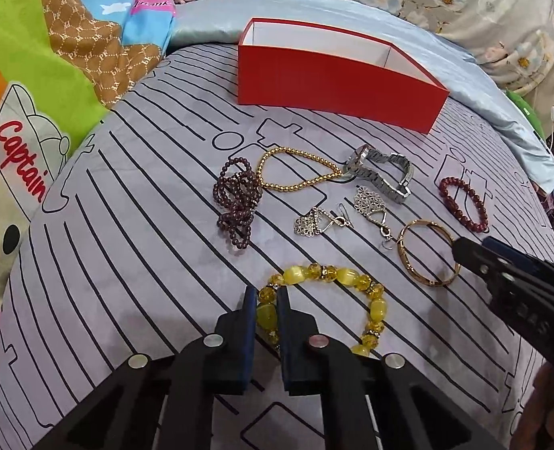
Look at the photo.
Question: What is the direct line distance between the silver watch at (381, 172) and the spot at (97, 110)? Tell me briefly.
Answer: Close to 0.339 m.

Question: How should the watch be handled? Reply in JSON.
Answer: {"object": "watch", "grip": "gentle", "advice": "Hold it by the band and avoid pressing on the face."}

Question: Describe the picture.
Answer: A black gripper reaches toward a yellow bead bracelet on a striped cloth, with other jewelry and an open box nearby.

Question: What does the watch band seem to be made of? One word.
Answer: Metal

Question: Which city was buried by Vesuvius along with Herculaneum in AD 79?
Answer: Pompeii was buried along with Herculaneum in AD 79.

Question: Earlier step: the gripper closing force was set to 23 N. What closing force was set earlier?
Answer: The closing force was set to 23 N.

